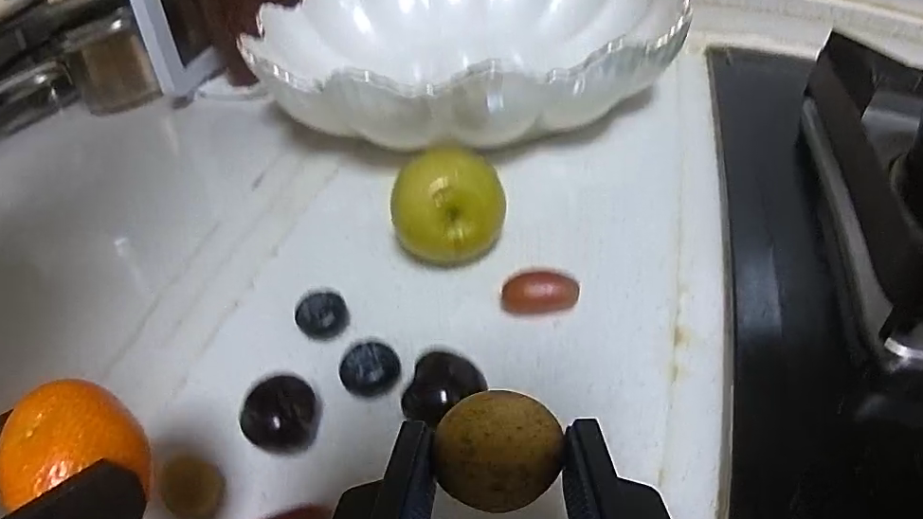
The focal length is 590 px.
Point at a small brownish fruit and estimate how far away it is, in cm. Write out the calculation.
Location: (497, 450)
Opposite edges: (433, 451), (561, 451)
Apparent span = 561 - 433 = 128 px
True span ≈ 2.6 cm
Depth = focal length × true span / apparent span = 590 × 2.6 / 128 = 12.0 cm
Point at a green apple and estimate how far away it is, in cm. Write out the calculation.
Location: (444, 198)
Opposite edges: (448, 147), (448, 264)
Apparent span = 264 - 147 = 117 px
True span ≈ 4.8 cm
Depth = focal length × true span / apparent span = 590 × 4.8 / 117 = 24.2 cm
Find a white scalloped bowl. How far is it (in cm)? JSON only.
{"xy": [424, 23], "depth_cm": 43.0}
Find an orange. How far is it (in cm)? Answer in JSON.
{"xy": [61, 429], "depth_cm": 10.1}
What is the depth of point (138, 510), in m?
0.105
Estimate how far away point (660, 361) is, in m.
0.206
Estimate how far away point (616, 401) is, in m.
0.196
